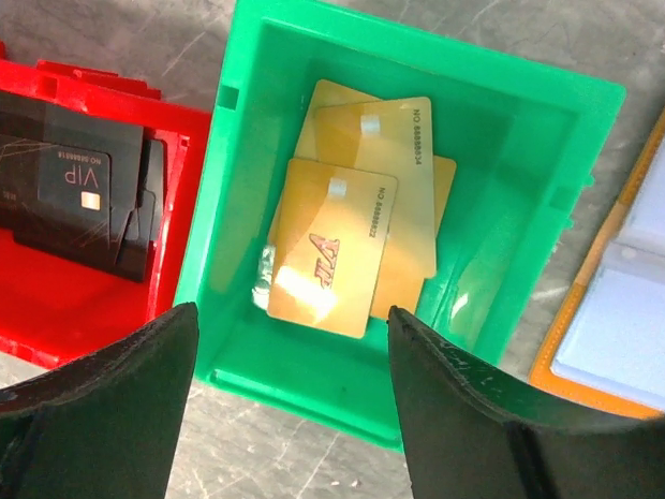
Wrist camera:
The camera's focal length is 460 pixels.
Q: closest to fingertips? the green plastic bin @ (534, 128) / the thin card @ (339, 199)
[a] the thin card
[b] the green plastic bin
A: a
